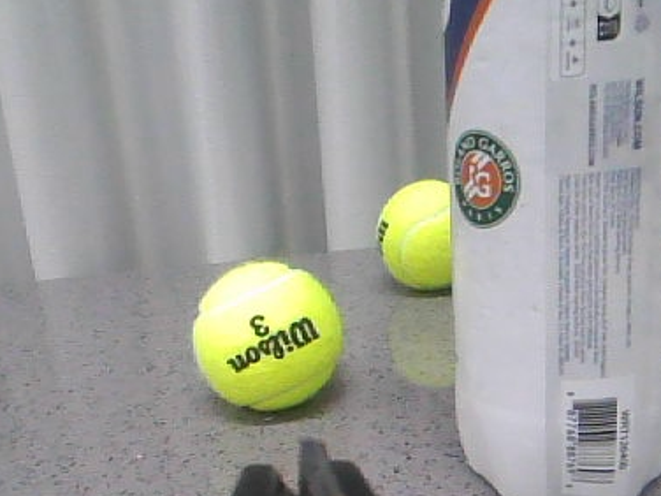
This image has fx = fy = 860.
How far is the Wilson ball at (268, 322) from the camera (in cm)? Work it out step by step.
Physical size ≈ 6.7 cm
Edge pixels: (268, 261), (268, 410)
Apparent size = 410 - 261 = 149 px
Distance from the camera = focal length · physical size / apparent size = 860 · 6.7 / 149 = 38.7 cm
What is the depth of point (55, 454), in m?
0.380
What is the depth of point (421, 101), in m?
0.656
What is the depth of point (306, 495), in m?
0.113
